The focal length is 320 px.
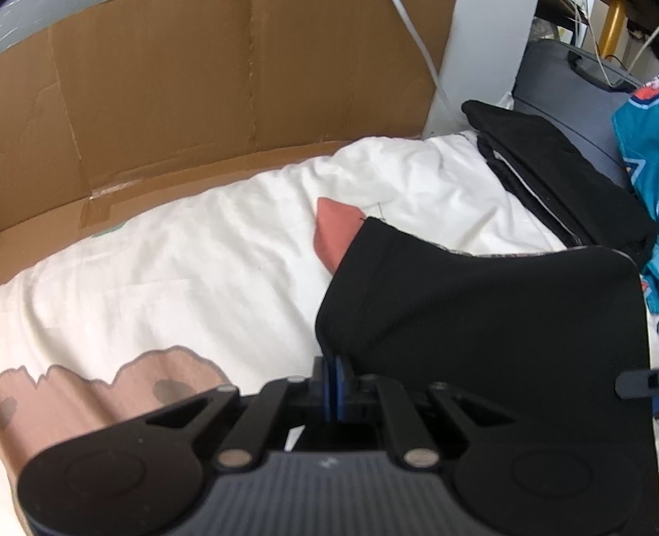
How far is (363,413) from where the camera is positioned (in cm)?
9.4

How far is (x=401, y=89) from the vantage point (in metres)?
0.34

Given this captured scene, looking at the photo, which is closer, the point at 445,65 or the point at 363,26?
the point at 363,26

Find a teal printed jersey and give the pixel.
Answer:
(650,158)

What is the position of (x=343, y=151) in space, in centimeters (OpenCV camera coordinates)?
(1.4, -12.1, 31.4)

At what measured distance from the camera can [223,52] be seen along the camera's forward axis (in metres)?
0.25

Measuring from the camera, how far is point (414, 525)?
38 mm

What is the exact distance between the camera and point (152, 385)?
15.0 cm

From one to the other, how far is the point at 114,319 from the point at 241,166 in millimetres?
222

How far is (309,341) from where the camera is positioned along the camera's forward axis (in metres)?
0.18

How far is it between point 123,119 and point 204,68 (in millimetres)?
102

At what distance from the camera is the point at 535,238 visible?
0.861 feet

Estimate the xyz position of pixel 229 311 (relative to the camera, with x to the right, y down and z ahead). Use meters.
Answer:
(-0.063, 0.026, 0.191)

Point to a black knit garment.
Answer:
(482, 321)

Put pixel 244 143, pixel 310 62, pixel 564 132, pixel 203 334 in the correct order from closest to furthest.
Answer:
pixel 203 334
pixel 310 62
pixel 244 143
pixel 564 132

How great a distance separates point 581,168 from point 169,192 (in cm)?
50.2

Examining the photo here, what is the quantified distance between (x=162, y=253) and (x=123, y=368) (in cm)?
9.4

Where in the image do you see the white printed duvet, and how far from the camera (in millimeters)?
[181,278], 203 millimeters

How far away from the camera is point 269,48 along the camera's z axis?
0.26 m

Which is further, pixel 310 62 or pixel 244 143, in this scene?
pixel 244 143
